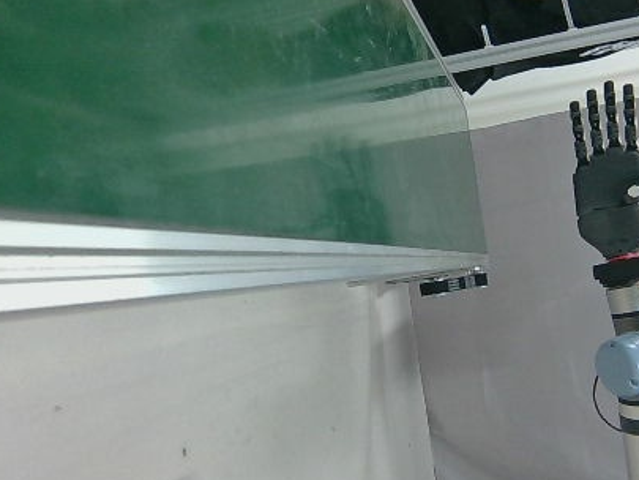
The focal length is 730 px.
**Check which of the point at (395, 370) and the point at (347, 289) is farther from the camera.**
The point at (395, 370)

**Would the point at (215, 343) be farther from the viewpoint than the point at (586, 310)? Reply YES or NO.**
NO

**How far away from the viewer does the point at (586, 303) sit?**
About 1.41 m

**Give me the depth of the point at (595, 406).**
About 1.41 m

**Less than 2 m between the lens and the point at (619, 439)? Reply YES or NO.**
YES

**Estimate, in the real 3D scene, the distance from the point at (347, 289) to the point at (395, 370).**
About 0.30 m

